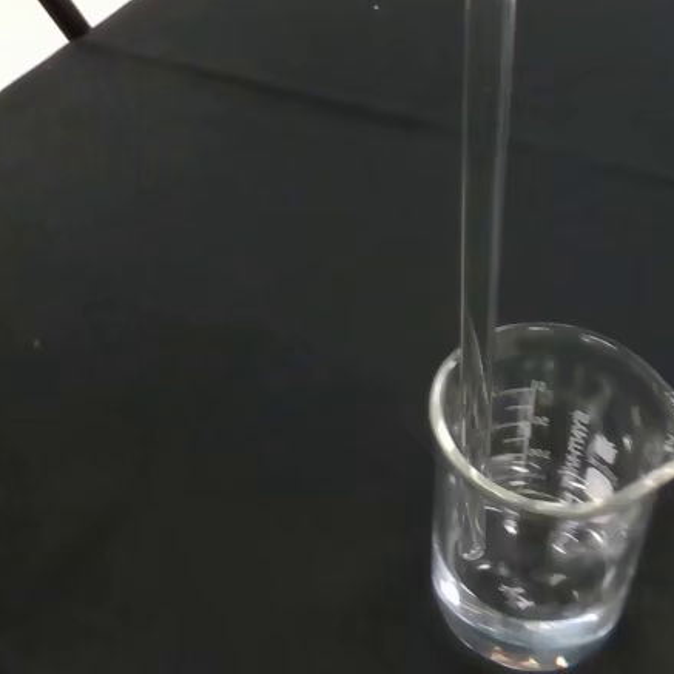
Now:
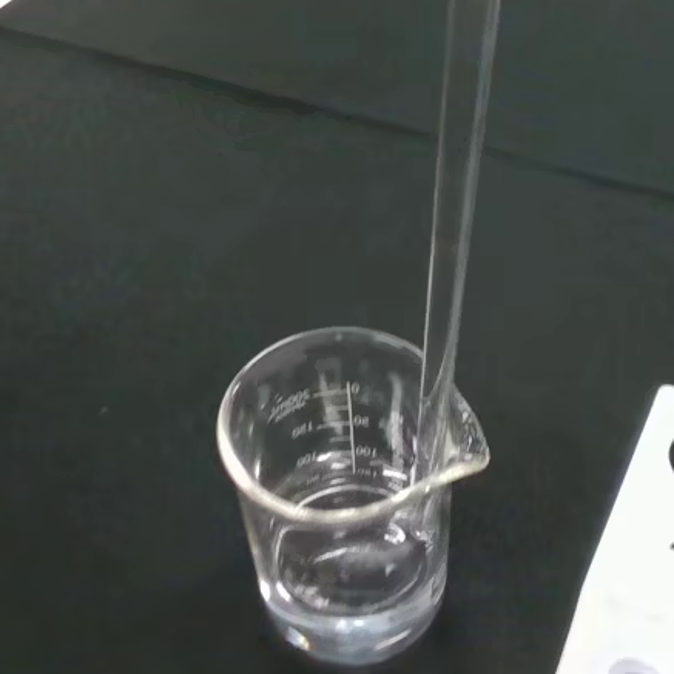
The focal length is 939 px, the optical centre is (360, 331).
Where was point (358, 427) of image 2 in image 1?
[537, 428]
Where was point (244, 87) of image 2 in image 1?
[347, 103]
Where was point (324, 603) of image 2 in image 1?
[527, 605]
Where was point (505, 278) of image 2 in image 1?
[635, 288]
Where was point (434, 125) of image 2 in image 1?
[542, 140]
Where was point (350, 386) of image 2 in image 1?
[536, 384]
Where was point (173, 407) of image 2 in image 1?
[317, 414]
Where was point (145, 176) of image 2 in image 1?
[260, 189]
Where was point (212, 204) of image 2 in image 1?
[329, 216]
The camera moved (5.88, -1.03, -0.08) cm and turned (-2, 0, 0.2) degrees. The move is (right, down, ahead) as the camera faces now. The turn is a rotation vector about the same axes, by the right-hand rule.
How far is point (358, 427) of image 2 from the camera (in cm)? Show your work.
Match in image 1: (537, 428)
Lens distortion: small
Corrected for the turn = (537, 428) rotated by (2, 0, -0.2) degrees = (537, 394)
Disparity in x = 537 − 358 = 179 px
Pixels from centre = 537 − 360 = 177 px
Depth = (focal length × move right − pixels from centre × move ahead) ÷ disparity = (939 × 5.88 − 177 × (-0.08)) ÷ 179 = (5521.32 − (-14.16)) ÷ 179 = 5535.48 ÷ 179 = 30.9 cm
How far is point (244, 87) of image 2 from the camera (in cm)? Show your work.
Match in image 1: (347, 103)
Lens distortion: small
Corrected for the turn = (347, 103) rotated by (2, 0, -0.2) degrees = (346, 68)
Disparity in x = 346 − 244 = 102 px
Pixels from centre = 346 − 360 = -14 px
Depth = (focal length × move right − pixels from centre × move ahead) ÷ disparity = (939 × 5.88 − (-14) × (-0.08)) ÷ 102 = (5521.32 − 1.12) ÷ 102 = 5520.2 ÷ 102 = 54.1 cm
